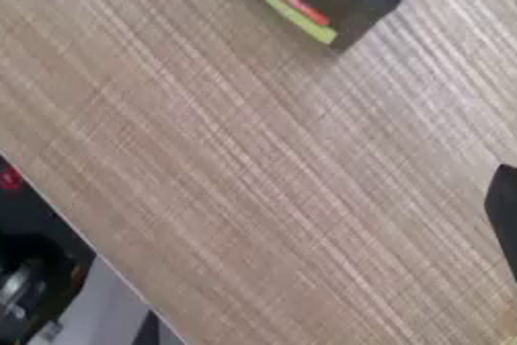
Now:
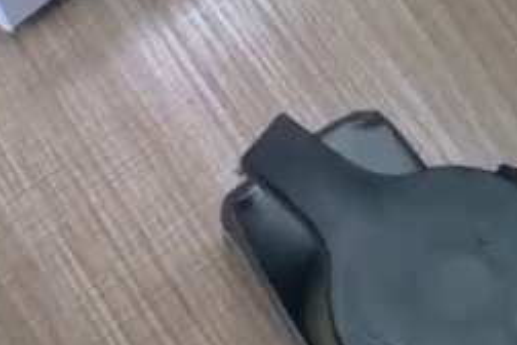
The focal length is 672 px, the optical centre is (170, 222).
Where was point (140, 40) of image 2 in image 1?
out of view
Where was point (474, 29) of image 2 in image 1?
out of view
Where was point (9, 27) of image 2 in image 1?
out of view
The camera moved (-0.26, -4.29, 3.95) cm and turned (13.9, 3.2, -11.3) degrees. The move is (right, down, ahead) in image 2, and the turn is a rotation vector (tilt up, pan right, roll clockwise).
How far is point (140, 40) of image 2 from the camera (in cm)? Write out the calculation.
In image 1: out of view, so can't triangulate
Depth ≈ 22.3 cm
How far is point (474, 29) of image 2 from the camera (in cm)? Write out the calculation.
In image 1: out of view, so can't triangulate
Depth ≈ 21.6 cm
